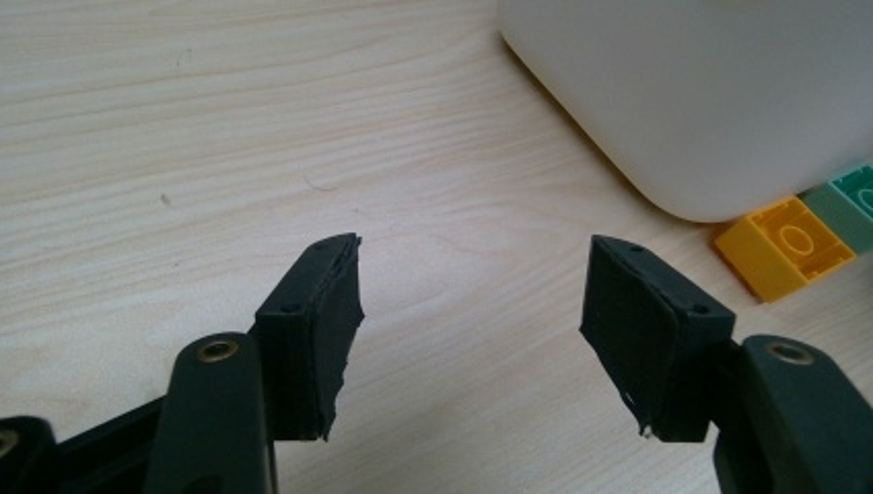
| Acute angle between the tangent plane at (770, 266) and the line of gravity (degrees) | 3 deg |
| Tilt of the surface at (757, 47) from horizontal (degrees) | 89 deg |
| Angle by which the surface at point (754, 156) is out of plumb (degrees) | 4 deg |
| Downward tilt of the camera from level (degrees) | 57 deg |
